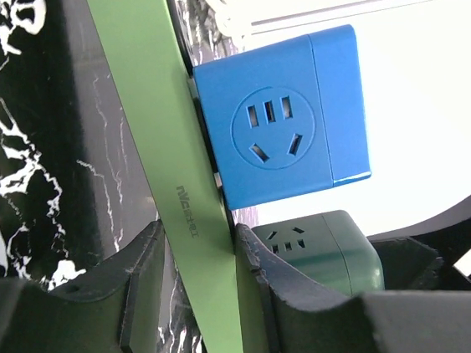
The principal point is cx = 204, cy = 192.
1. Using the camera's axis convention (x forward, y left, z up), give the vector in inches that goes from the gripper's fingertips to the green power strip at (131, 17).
(-1.3, 0.9, 3.2)
